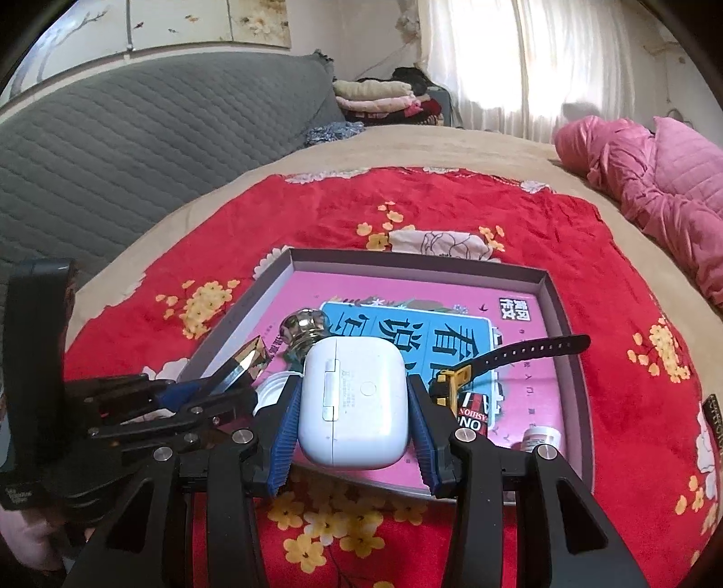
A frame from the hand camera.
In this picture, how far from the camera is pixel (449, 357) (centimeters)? Close to 21.7 centimeters.
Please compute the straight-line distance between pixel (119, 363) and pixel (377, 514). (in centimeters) Around 31.3 centimeters.
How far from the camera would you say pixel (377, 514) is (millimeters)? About 142 millimeters from the camera.
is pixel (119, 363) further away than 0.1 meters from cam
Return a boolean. True
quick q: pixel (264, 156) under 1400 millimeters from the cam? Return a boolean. True
